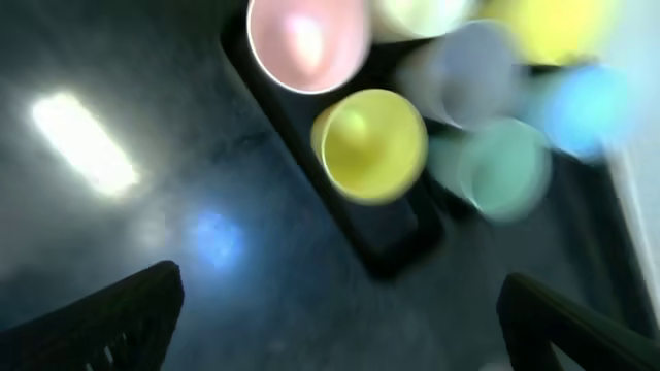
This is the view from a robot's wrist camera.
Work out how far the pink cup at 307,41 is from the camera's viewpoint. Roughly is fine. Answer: 24 cm
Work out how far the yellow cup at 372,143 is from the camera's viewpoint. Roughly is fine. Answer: 27 cm
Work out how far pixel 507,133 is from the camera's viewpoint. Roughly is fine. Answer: 25 cm
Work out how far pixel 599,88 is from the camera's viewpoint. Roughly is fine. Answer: 27 cm
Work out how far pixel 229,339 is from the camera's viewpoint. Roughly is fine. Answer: 32 cm
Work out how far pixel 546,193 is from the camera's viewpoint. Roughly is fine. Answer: 39 cm
